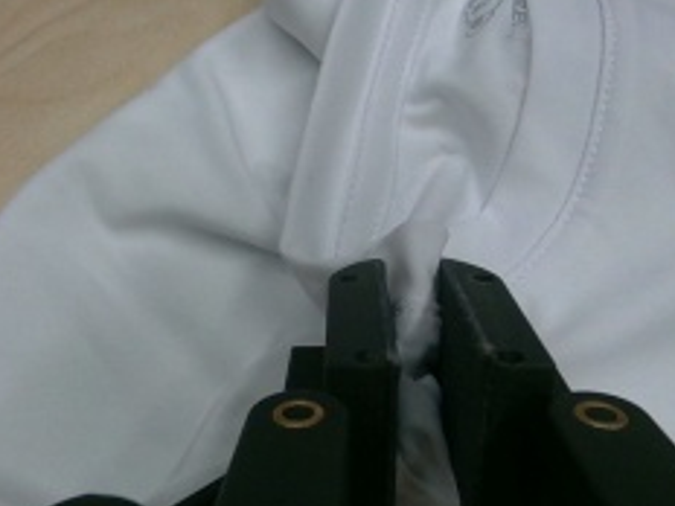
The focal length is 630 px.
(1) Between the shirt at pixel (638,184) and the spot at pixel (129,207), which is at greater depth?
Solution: Looks like the spot at pixel (129,207).
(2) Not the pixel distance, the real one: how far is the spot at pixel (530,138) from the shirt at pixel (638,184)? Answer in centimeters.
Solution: It's about 2.0 cm.
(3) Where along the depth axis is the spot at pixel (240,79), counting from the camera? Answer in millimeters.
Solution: The depth is 139 mm.
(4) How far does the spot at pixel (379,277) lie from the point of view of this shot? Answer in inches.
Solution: 3.7 in, roughly.
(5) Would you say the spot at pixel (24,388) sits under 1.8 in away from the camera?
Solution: no
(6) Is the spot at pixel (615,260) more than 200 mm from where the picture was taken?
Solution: no
